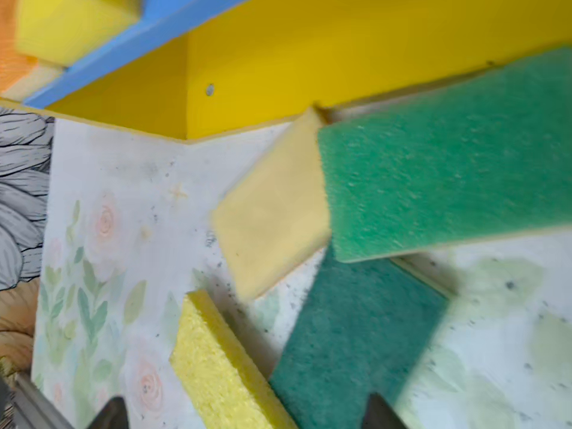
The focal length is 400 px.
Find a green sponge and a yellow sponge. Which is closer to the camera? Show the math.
Green sponge: at (480, 160), depth ≈ 18.0 cm
Yellow sponge: at (245, 417), depth ≈ 26.0 cm
Compare the depths: 18.0 < 26.0
Closer to the camera: green sponge
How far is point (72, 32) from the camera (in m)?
0.171
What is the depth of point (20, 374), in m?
0.622
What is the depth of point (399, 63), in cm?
22.4
